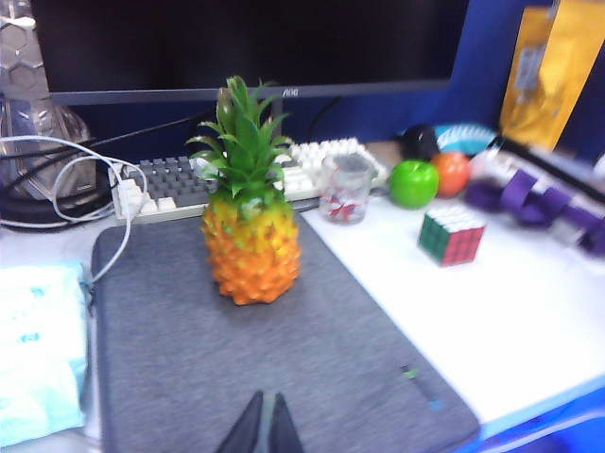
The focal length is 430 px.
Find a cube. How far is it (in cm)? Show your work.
Position in the image: (452, 231)
Endpoints: (423, 225), (478, 245)
Size in the image = √((478 - 423)² + (245 - 225)²) = 59 px
Real size ≈ 7.5 cm
Distance from the camera = focal length · real size / size in the image = 430 · 7.5 / 59 = 54.7 cm
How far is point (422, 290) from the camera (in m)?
0.526
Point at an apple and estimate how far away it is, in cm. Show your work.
Position in the image: (414, 178)
Endpoints: (414, 159), (414, 208)
Size in the image = 208 - 159 = 49 px
Real size ≈ 7.9 cm
Distance from the camera = focal length · real size / size in the image = 430 · 7.9 / 49 = 69.3 cm
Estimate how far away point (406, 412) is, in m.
0.340
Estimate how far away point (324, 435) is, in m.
0.320
